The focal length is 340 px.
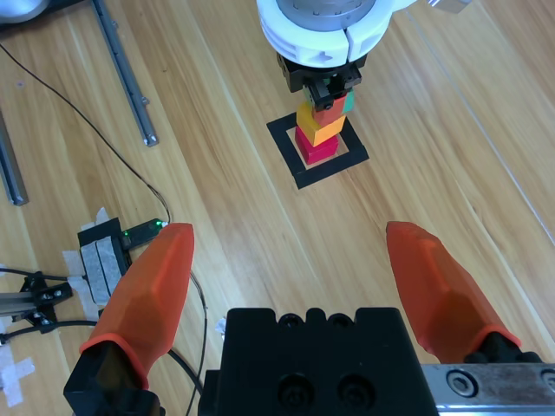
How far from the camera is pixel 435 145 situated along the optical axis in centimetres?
44.7

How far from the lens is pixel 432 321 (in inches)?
4.23

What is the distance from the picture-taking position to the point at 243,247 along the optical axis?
428 mm

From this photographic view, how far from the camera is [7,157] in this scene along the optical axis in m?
0.450

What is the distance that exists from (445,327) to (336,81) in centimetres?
22.6

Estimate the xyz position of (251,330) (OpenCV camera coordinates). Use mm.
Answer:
(-6, 26, 76)

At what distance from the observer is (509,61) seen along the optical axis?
46.7 centimetres

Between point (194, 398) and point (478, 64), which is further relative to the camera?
point (478, 64)

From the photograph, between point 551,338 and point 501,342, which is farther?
point 551,338

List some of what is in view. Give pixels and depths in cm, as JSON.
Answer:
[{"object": "yellow cube", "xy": [319, 127], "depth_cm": 36.1}, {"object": "tape square", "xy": [300, 165], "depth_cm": 44.7}]

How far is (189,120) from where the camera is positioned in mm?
464

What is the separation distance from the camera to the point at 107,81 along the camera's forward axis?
1.572 feet

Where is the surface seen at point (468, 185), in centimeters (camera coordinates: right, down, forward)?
(24.6, -3.8, 43.4)

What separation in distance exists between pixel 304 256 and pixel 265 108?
20.8 centimetres

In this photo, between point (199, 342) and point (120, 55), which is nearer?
point (199, 342)

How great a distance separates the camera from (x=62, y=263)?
0.429m

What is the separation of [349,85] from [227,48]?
28.1 centimetres

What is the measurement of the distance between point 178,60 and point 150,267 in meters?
0.459
